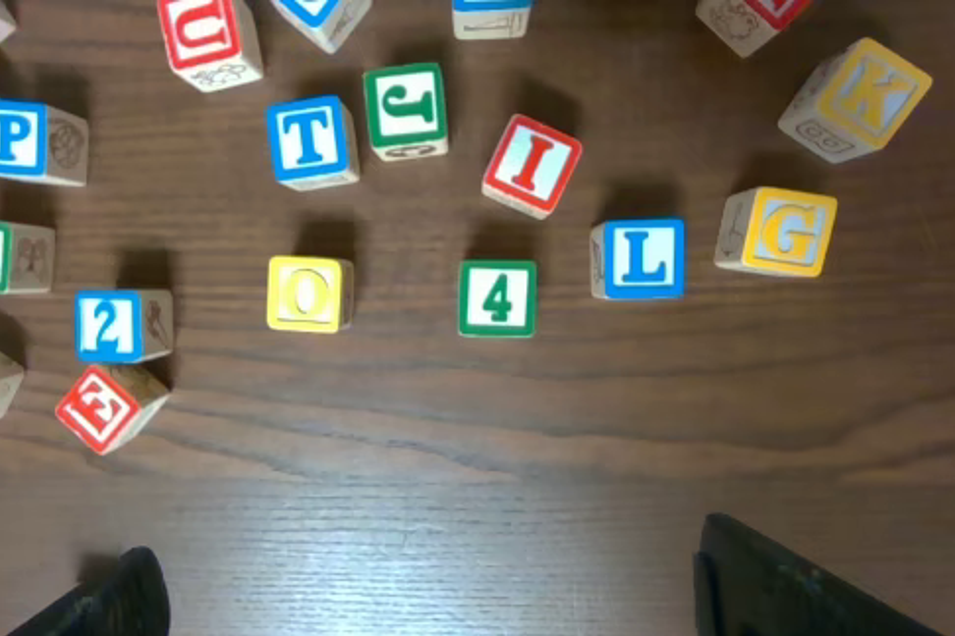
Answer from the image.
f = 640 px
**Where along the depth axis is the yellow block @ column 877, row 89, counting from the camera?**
Around 23.1 cm.

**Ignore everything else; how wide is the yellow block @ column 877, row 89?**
Around 3.0 cm.

